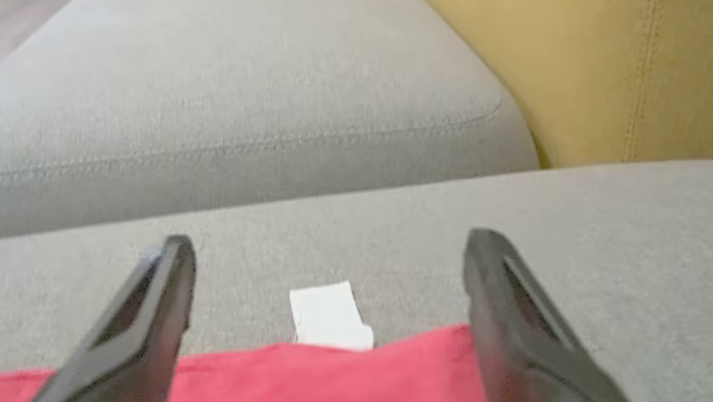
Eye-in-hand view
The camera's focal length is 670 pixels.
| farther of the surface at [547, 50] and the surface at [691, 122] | The surface at [547, 50] |
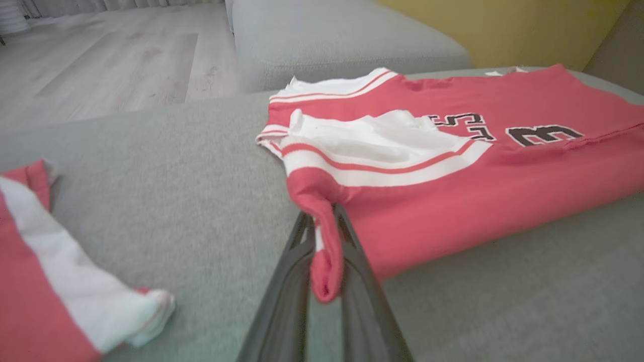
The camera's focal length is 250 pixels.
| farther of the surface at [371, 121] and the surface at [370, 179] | The surface at [371, 121] |
